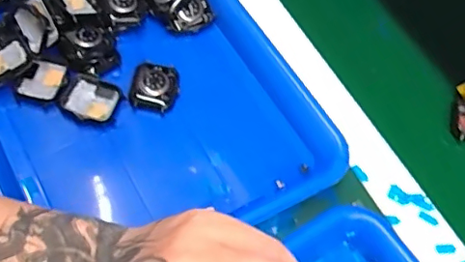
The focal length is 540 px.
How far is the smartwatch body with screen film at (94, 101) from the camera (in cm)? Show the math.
Opposite edges: (64, 89), (114, 111)
Actual size: about 4.4 cm
Size in the image = sqrt((114 - 64)^2 + (111 - 89)^2) = 55 px
Distance = focal length * actual size / size in the image = 540 * 4.4 / 55 = 43.2 cm
